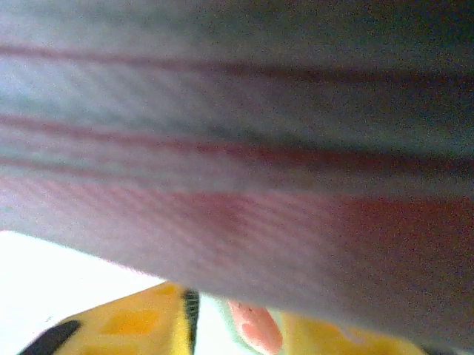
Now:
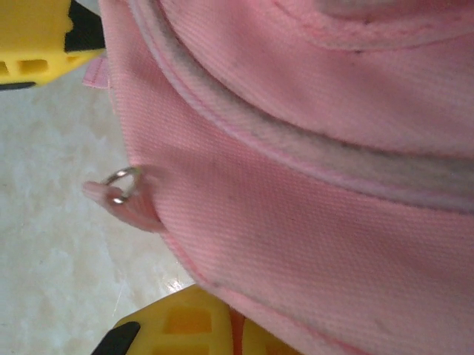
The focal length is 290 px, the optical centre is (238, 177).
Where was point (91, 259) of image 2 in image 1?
out of view
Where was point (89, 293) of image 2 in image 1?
out of view
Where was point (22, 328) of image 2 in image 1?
out of view
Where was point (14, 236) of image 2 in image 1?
out of view
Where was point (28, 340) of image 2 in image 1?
out of view
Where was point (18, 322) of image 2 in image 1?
out of view
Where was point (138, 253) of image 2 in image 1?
out of view
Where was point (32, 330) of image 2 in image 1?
out of view
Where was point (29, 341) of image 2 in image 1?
out of view
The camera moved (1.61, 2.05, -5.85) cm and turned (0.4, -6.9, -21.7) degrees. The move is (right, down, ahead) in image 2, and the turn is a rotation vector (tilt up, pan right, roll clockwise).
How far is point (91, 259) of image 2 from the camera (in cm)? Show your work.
Match in image 1: out of view, so can't triangulate
Depth by eye ≈ 19.0 cm
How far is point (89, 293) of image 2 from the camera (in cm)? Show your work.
Match in image 1: out of view, so can't triangulate
Depth by eye ≈ 18.5 cm
